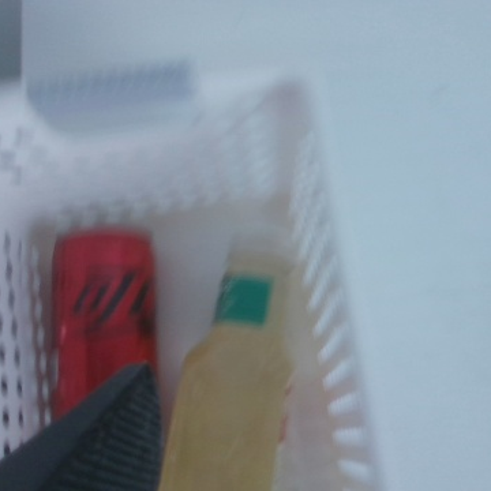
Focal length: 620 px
(1) From the wrist camera, does the bottle located at 222,379 show up left or right of the gripper?
Solution: left
(2) hmm, the red can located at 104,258... left of my hand or right?
Solution: left
(3) Measured only along the gripper's pointing direction, how far away from the fingertips is the red can, in centimetres?
Solution: 21.2
